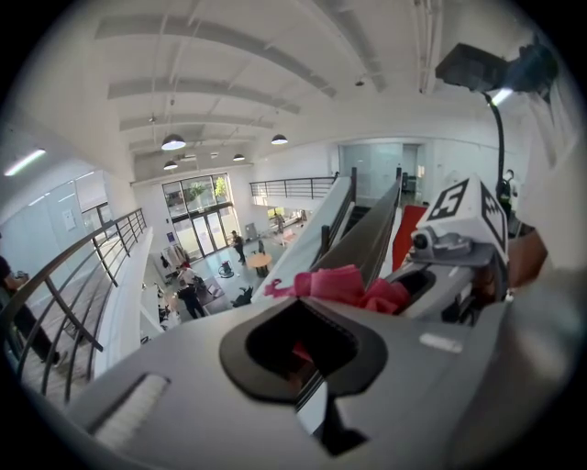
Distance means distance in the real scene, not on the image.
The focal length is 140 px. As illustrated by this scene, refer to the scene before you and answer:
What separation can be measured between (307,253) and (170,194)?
667.3cm

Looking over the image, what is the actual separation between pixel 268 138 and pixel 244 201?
12.487 ft

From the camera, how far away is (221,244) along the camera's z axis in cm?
743.2

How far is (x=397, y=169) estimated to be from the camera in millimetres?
3209

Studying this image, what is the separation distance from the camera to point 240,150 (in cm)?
626.7

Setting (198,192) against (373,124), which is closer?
(373,124)

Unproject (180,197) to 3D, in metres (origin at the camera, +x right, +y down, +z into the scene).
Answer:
(-5.413, -1.458, 5.341)

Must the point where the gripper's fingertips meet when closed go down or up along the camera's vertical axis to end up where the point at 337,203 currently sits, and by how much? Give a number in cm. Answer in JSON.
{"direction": "up", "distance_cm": 72.1}

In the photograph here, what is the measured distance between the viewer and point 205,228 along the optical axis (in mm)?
6612

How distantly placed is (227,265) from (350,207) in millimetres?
5567

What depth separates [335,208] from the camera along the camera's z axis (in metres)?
3.468

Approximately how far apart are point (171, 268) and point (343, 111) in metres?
9.401

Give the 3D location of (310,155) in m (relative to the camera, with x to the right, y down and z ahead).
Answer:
(0.597, -2.824, 4.949)

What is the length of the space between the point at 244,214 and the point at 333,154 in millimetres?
5811

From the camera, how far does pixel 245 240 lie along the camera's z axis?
27.148 feet

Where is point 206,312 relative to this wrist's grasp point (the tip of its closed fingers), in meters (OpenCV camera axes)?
(-2.666, 2.481, 3.265)

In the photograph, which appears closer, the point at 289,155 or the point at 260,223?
the point at 289,155

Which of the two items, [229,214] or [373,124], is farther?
[229,214]

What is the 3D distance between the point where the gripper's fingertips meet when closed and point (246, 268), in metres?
6.359

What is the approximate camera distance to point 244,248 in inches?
296.80

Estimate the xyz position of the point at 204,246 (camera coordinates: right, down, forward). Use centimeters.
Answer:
(-488.5, 96.8, 669.9)

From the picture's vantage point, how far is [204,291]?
3.588m

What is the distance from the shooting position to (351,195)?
407.4 cm

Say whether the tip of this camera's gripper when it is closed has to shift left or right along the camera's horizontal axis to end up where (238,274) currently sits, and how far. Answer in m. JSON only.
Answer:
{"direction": "left", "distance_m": 2.400}

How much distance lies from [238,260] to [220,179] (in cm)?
441.0

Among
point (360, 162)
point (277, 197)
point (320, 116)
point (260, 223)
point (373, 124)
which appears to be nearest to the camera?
point (373, 124)

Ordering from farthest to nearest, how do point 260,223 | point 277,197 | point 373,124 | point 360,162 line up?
point 260,223 > point 277,197 > point 360,162 > point 373,124
